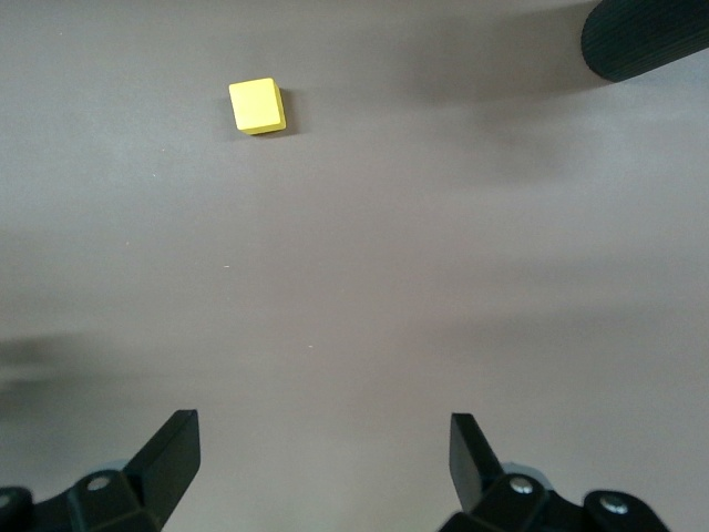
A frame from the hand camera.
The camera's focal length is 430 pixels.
To grasp the yellow block @ (257, 102), the gripper must open about 5.4 centimeters.
The z-distance from the camera to the black cylinder @ (632, 38) is 41.3 centimeters.
The yellow block @ (257, 102) sits 47.0 centimeters from the camera.
The real-world distance between the black cylinder @ (632, 38) and the yellow block @ (257, 102) is approximately 38.3 centimeters.
